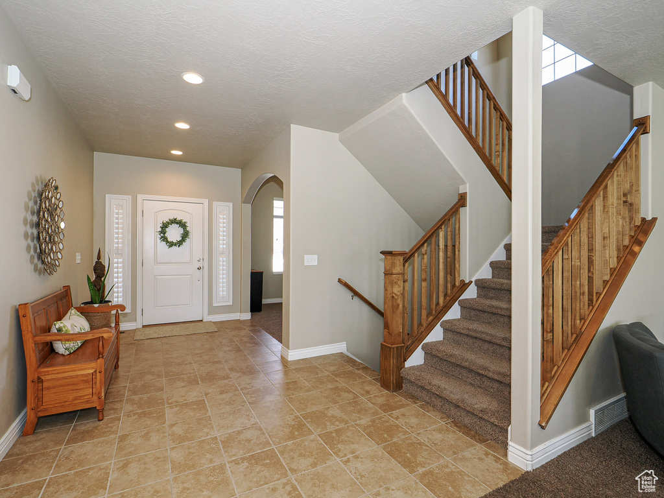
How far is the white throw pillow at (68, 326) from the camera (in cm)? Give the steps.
Opposite edges: (53, 347), (85, 319)
Actual size ~ 33.0 cm
Apparent size = sqrt((85 - 53)**2 + (347 - 319)**2) = 43 px
Focal length ~ 350 px
Depth = focal length * actual size / apparent size = 350 * 33.0 / 43 = 268.6 cm
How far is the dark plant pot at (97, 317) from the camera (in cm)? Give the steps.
Opposite edges: (81, 314), (111, 314)
Actual size ~ 30.5 cm
Apparent size = 111 - 81 = 30 px
Depth = focal length * actual size / apparent size = 350 * 30.5 / 30 = 355.8 cm
